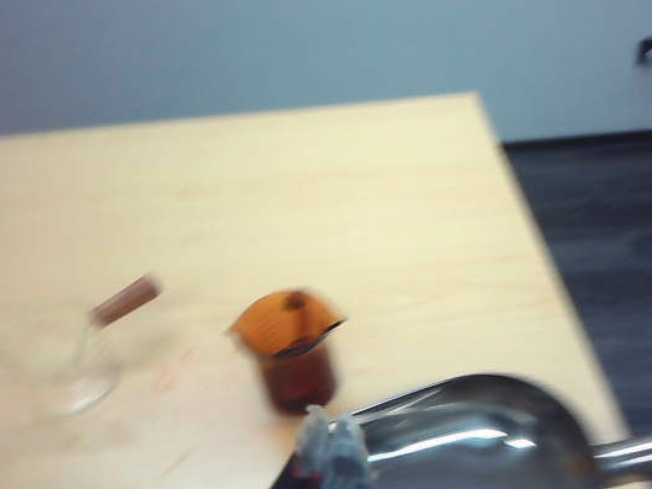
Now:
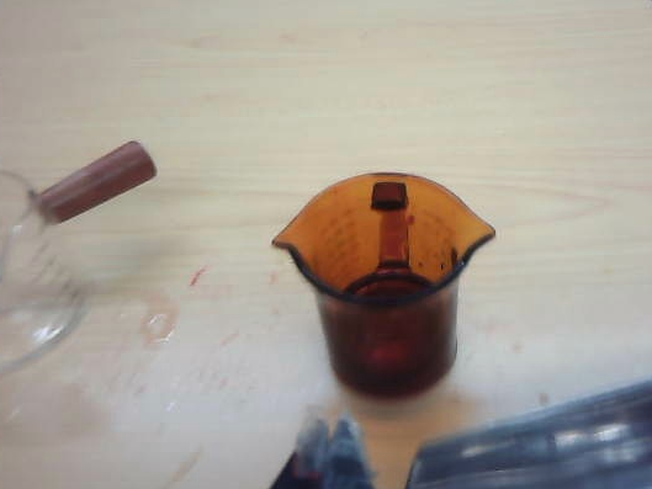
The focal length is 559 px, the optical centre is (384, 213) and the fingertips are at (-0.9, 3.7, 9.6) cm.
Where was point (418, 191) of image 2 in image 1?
[309, 299]
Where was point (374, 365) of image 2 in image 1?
[288, 395]
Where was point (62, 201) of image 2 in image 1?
[106, 314]
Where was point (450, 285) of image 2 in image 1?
[319, 346]
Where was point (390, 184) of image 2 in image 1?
[294, 296]
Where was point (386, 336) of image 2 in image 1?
[293, 378]
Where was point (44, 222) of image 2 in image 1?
[99, 326]
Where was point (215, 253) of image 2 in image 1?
[197, 339]
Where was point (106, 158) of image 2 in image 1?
[130, 287]
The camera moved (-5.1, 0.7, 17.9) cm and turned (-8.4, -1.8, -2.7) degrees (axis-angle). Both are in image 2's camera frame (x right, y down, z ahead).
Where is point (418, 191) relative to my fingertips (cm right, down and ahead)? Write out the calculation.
Same point in image 1: (309, 299)
Lens distortion: small
Without the rotation = (309, 299) rotated by (8.4, 1.8, 2.7) degrees = (326, 213)
Parallax in x = 326 - 418 = -92 px
Pixels from centre = 326 - 384 = -58 px
Depth = (focal length * move right - pixels from centre * move ahead) / parallax = (559 * (-5.1) - (-58) * 17.9) / (-92) = (-2850.9 - (-1038.2)) / (-92) = -1812.7 / (-92) = 19.7 cm
Right of the camera = (x - centre x) * depth / focal length = (418 - 384) * 19.7 / 559 = 1.2 cm
Down from the camera = (y - centre y) * depth / focal length = (191 - 213) * 19.7 / 559 = -0.8 cm
Offset = (right, down, depth) - fingertips = (1.2, -0.8, 19.7) - (-0.9, 3.7, 9.6) = (2.1, -4.5, 10.1) cm
Is that point where the fingertips would close? no
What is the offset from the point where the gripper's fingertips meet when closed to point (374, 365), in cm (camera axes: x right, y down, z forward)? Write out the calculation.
Same point in image 1: (288, 395)
Lens distortion: small
Without the rotation = (288, 395) rotated by (8.4, 1.8, 2.7) degrees = (303, 303)
Parallax in x = 303 - 374 = -71 px
Pixels from centre = 303 - 384 = -81 px
Depth = (focal length * move right - pixels from centre * move ahead) / parallax = (559 * (-5.1) - (-81) * 17.9) / (-71) = (-2850.9 - (-1449.9)) / (-71) = -1401 / (-71) = 19.7 cm
Right of the camera = (x - centre x) * depth / focal length = (374 - 384) * 19.7 / 559 = -0.4 cm
Down from the camera = (y - centre y) * depth / focal length = (365 - 213) * 19.7 / 559 = 5.4 cm
Offset = (right, down, depth) - fingertips = (-0.4, 5.4, 19.7) - (-0.9, 3.7, 9.6) = (0.5, 1.7, 10.1) cm
Is that point where the fingertips would close? no
